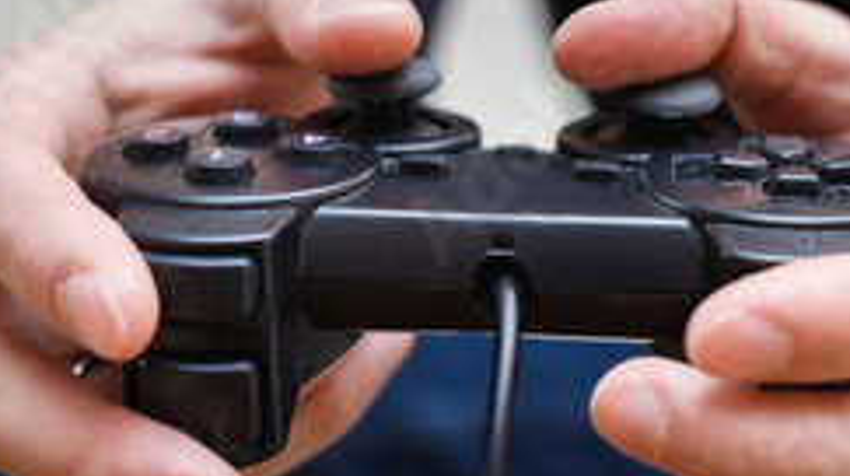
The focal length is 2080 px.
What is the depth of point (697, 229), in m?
0.37
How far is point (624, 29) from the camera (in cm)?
40.1
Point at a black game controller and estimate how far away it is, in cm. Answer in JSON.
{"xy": [456, 229], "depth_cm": 37.6}
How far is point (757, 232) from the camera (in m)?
0.37
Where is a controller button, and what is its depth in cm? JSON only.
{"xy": [204, 400], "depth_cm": 36.1}
